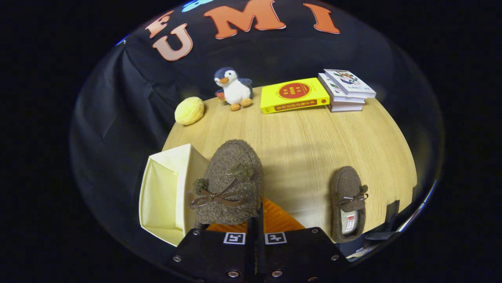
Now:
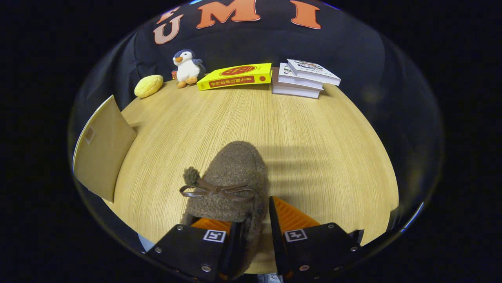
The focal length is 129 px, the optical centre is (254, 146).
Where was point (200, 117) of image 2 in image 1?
[293, 145]
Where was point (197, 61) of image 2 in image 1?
[246, 81]
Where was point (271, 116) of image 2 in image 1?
[343, 136]
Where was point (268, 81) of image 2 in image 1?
[328, 102]
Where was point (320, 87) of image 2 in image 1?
[363, 101]
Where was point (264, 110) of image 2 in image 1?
[335, 131]
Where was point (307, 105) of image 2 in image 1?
[358, 120]
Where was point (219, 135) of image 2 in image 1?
[319, 159]
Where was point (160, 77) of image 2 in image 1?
[200, 100]
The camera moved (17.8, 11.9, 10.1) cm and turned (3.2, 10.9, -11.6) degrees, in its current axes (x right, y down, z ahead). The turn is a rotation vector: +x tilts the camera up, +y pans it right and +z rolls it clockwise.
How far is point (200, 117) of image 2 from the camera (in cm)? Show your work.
Match in image 1: (293, 145)
Lens distortion: too large to triangulate
Depth by eye ≈ 30.1 cm
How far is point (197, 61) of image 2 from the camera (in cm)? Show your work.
Match in image 1: (246, 81)
Lens distortion: too large to triangulate
Depth by eye ≈ 39.6 cm
